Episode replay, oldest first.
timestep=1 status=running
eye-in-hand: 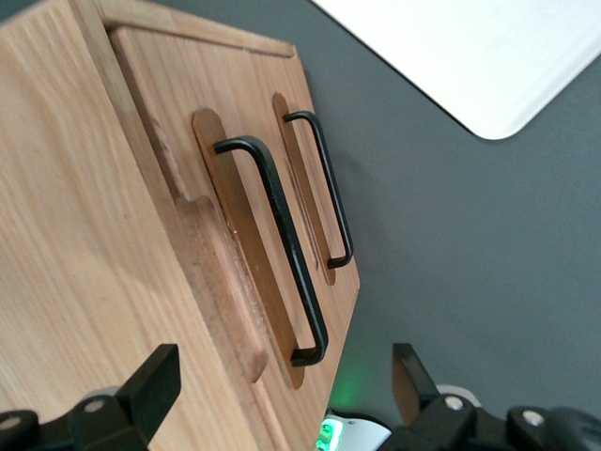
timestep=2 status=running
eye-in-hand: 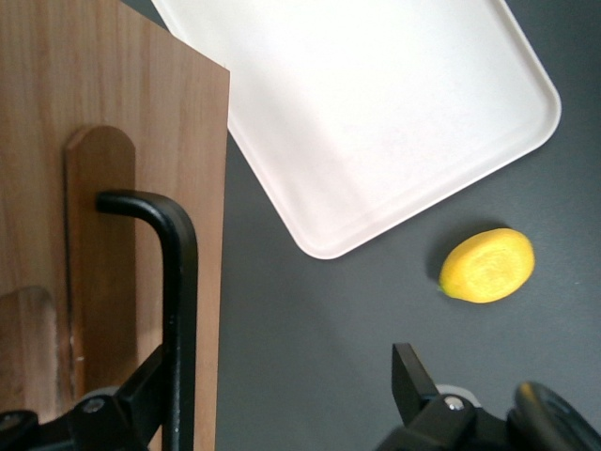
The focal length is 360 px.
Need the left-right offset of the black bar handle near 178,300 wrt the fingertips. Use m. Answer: That's 0.032 meters left.
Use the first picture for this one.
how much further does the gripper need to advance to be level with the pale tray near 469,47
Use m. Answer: It's 0.271 meters.
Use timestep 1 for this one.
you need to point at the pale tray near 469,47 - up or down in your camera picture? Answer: The gripper should go up.
